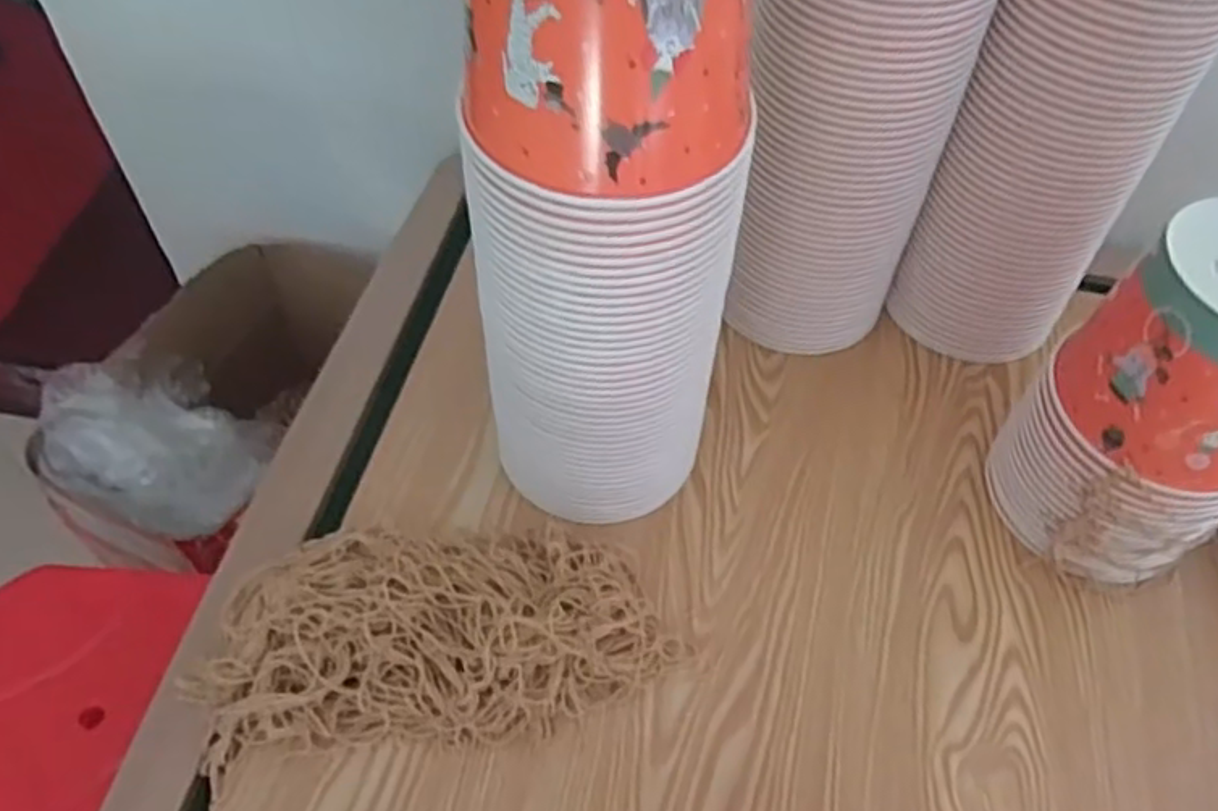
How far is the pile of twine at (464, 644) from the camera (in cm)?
63.3
